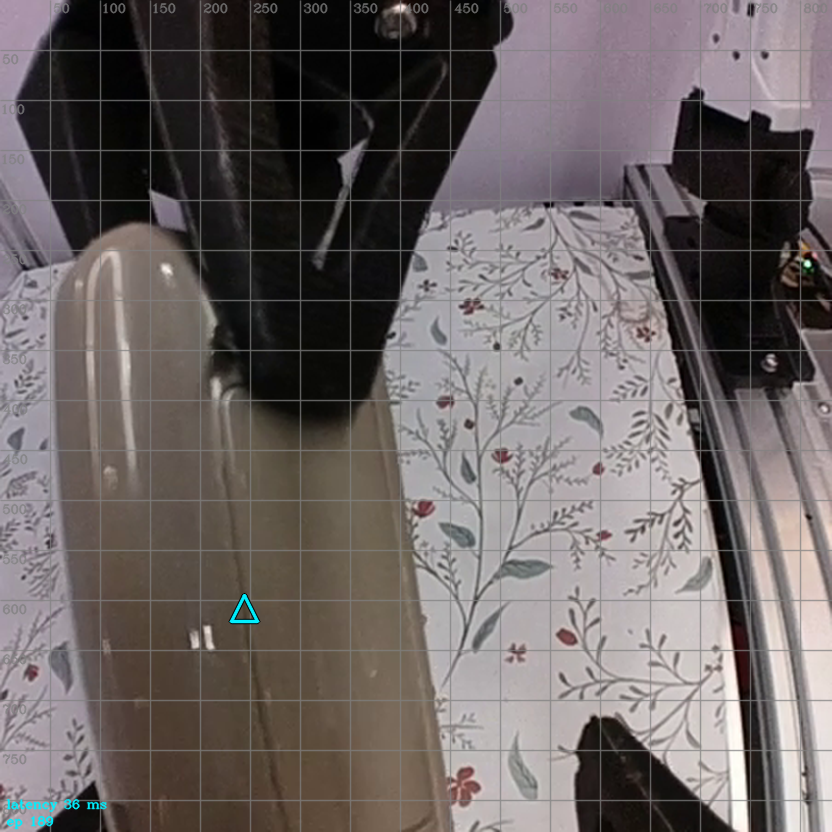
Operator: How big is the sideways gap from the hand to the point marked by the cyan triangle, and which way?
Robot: Left 14 mm
